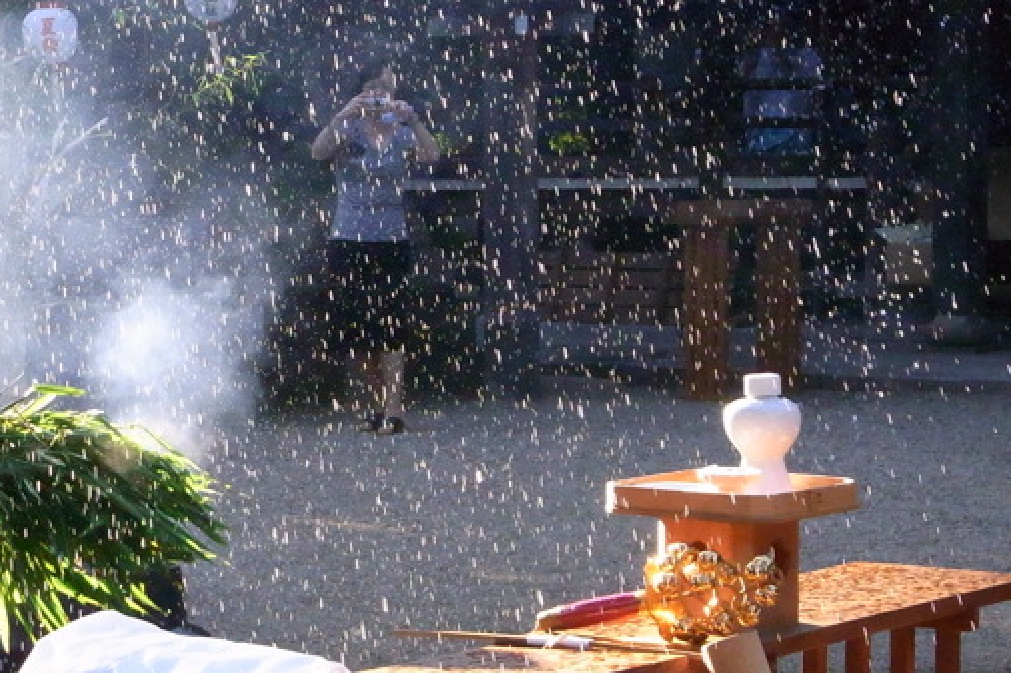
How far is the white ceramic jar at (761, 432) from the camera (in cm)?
293.4
